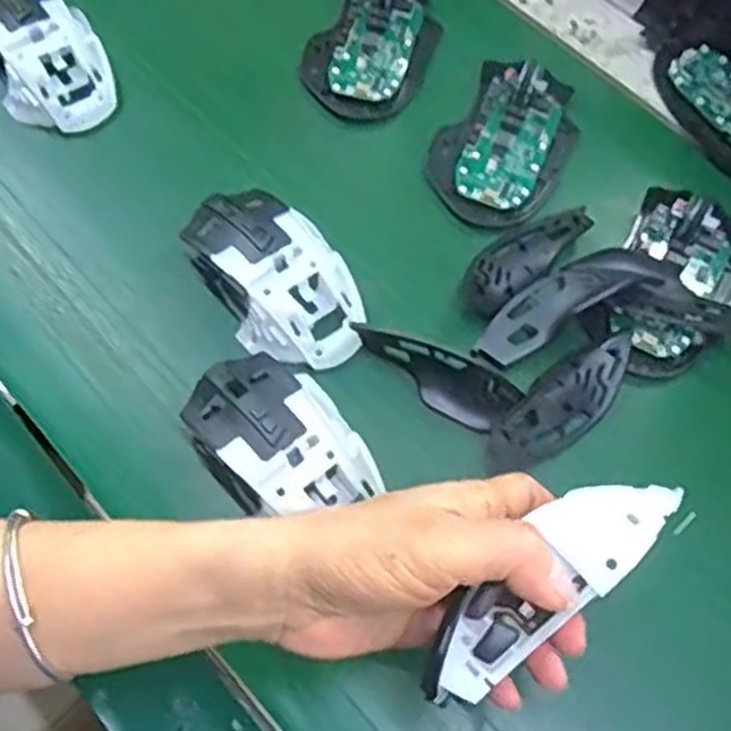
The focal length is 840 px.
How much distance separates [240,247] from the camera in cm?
42.7

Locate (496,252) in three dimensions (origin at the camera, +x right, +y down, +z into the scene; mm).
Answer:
(72, -62, 469)

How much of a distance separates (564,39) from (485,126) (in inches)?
4.09

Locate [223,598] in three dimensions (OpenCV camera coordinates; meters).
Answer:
(-0.050, 0.082, 0.290)

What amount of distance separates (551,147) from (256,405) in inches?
9.74

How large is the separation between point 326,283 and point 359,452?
0.09 meters

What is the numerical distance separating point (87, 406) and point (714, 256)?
1.127 ft

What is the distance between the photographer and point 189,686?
1.180 ft

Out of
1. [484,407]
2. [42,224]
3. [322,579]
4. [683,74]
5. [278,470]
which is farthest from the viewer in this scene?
[683,74]

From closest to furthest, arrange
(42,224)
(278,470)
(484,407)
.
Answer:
(278,470), (484,407), (42,224)

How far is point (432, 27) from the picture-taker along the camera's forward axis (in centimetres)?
54.2

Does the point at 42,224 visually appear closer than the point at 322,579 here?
No

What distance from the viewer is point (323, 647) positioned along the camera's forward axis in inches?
12.15

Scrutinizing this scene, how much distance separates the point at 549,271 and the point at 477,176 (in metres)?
0.07

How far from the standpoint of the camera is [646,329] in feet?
1.47

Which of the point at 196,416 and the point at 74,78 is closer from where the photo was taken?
the point at 196,416

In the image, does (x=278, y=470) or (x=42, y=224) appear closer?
(x=278, y=470)

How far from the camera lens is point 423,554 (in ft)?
0.90

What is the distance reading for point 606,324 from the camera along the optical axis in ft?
1.47

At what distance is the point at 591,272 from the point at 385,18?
220 millimetres

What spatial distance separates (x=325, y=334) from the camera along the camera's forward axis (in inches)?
17.01

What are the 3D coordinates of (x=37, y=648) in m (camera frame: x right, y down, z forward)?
(-0.122, 0.106, 0.303)

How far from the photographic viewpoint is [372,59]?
521 mm
